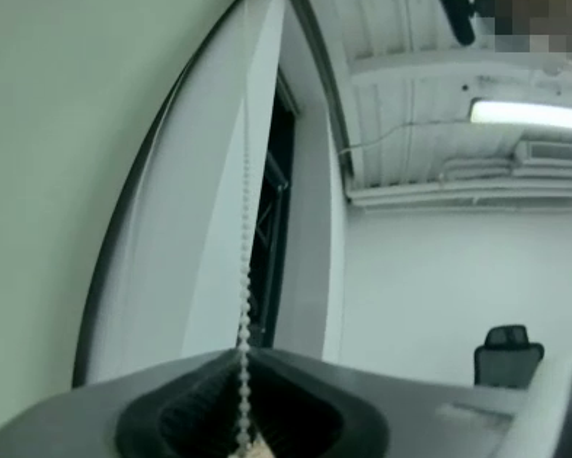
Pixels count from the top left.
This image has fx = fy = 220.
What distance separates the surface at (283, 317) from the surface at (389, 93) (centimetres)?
178.1 cm
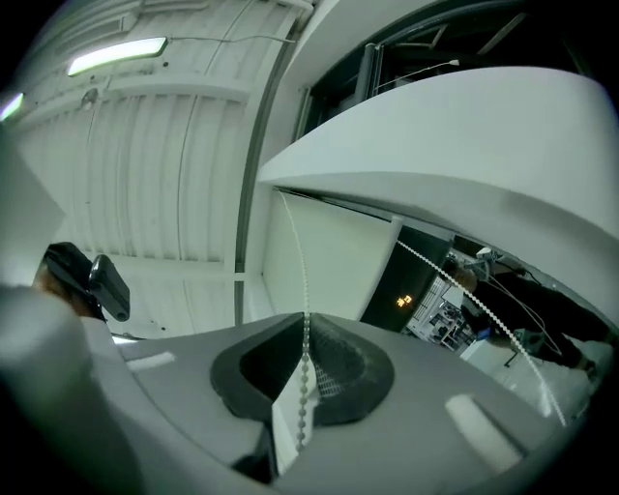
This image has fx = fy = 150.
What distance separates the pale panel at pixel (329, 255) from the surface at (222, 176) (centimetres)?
122.8 cm
